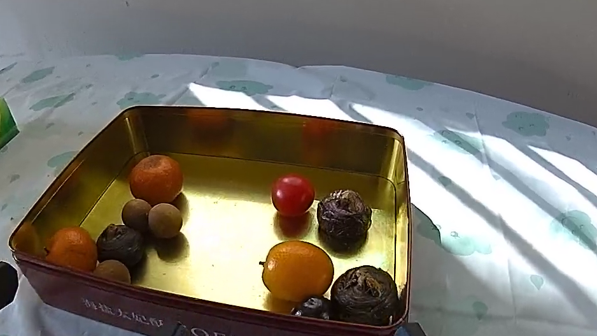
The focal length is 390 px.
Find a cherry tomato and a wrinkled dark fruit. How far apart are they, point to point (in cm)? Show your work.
Cherry tomato: pixel (291, 193), depth ≈ 27.0 cm
Wrinkled dark fruit: pixel (121, 245), depth ≈ 23.8 cm
Difference across the image ≈ 11.6 cm
Depth difference = 27.0 - 23.8 = 3.2 cm
Straight-line distance = √(difference across the image² + depth difference²) = √(11.6² + 3.2²) = 12.0 cm
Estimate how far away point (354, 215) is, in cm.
25.7
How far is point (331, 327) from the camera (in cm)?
16.8
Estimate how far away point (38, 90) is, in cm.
48.4
